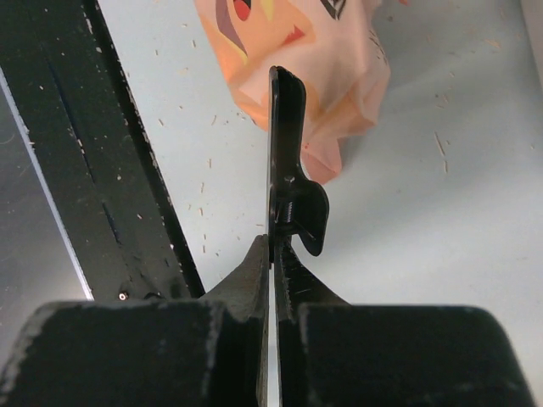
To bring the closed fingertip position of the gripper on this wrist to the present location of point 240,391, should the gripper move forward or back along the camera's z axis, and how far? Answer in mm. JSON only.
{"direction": "back", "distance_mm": 93}

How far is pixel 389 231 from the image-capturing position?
297 mm

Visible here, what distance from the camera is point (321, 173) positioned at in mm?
298

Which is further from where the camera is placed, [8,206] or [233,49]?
[8,206]

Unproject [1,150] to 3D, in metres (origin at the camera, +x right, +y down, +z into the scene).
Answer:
(-0.311, -0.063, 0.372)

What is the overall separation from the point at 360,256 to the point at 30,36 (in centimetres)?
40.4

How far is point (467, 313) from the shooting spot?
0.112ft

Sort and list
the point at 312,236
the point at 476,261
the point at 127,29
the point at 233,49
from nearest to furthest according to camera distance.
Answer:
the point at 312,236
the point at 233,49
the point at 476,261
the point at 127,29

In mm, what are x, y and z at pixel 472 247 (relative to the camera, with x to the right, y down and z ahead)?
(170, 36, 284)

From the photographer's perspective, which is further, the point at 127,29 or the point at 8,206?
the point at 8,206

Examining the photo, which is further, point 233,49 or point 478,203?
point 478,203

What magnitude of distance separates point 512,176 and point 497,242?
0.186 ft

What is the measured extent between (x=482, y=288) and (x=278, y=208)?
243 millimetres

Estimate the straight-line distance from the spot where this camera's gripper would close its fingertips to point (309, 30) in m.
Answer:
0.110

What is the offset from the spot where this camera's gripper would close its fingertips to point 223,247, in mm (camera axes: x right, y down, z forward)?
(-51, 25, 186)

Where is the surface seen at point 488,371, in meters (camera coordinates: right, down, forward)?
(0.020, 0.015, 0.030)

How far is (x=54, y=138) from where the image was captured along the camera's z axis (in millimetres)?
354

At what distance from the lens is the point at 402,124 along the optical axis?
0.282m

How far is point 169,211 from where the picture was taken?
344mm

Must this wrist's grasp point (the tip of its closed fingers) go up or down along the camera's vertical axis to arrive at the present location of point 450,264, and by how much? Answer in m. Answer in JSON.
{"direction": "down", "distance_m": 0.035}

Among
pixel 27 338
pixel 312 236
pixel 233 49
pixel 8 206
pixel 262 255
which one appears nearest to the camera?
pixel 27 338

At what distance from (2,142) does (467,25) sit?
0.479 m

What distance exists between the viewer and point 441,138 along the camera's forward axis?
0.910 ft

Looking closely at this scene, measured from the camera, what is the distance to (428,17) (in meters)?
0.267

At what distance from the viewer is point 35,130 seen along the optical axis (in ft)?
1.173

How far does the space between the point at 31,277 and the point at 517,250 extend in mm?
507

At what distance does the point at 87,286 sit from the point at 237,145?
0.779ft
